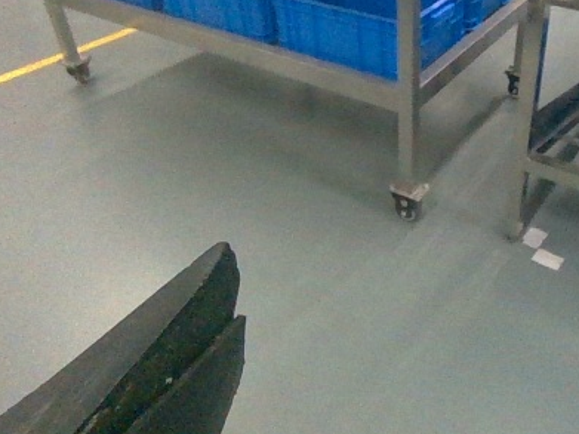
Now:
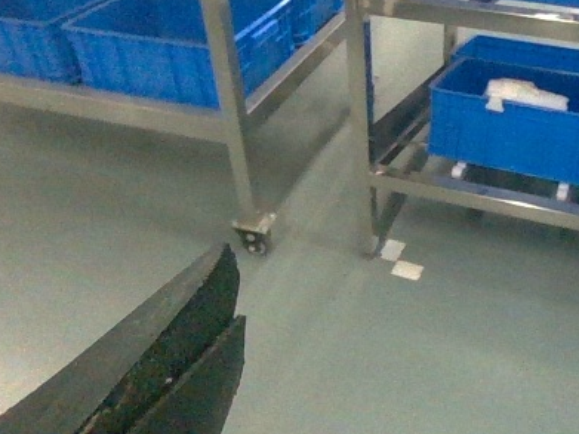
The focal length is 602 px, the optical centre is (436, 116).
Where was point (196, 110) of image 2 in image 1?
[374, 78]
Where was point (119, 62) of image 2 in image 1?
[313, 28]
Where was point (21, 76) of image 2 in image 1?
[230, 32]
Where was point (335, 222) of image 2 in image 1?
[481, 203]
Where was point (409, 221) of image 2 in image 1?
[553, 212]
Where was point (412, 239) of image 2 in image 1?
[555, 230]
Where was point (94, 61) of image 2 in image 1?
[291, 25]
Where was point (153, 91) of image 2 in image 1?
[338, 57]
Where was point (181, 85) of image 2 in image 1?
[364, 54]
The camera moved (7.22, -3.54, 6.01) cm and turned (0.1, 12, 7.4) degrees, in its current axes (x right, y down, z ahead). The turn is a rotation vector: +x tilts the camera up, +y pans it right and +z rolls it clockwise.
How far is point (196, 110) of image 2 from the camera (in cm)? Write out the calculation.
Same point in image 1: (374, 78)
Lens distortion: small
Without the rotation = (374, 78) rotated by (-0.1, -12, -7.4) degrees = (238, 94)
Parallax in x = 238 - 196 = 42 px
Pixels from centre = 238 - 436 = -198 px
Depth = (focal length * move right - pixels from centre * move ahead) / parallax = (602 * 7.22 - (-198) * 6.01) / 42 = (4346.44 - (-1189.98)) / 42 = 5536.42 / 42 = 131.8 cm
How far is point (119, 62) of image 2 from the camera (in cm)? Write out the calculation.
Same point in image 1: (313, 28)
Lens distortion: small
Without the rotation = (313, 28) rotated by (-0.1, -12, -7.4) degrees = (163, 49)
Parallax in x = 163 - 119 = 44 px
Pixels from centre = 163 - 436 = -273 px
Depth = (focal length * move right - pixels from centre * move ahead) / parallax = (602 * 7.22 - (-273) * 6.01) / 44 = (4346.44 - (-1640.73)) / 44 = 5987.17 / 44 = 136.1 cm
